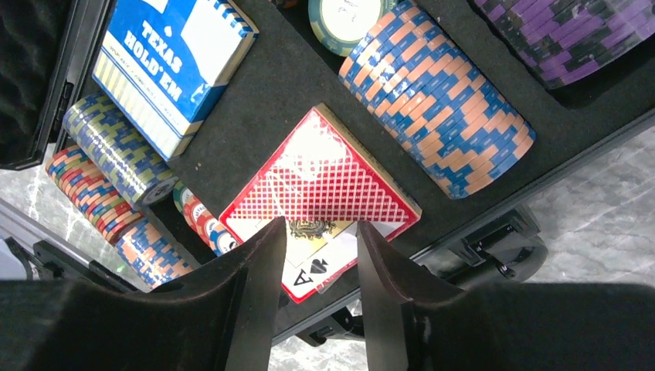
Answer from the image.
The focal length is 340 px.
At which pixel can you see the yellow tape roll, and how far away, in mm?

Not in this picture

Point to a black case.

[286, 85]

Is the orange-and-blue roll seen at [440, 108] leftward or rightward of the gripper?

Right

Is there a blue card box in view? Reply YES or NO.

YES

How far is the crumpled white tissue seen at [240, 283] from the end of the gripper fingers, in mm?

Can't see any crumpled white tissue

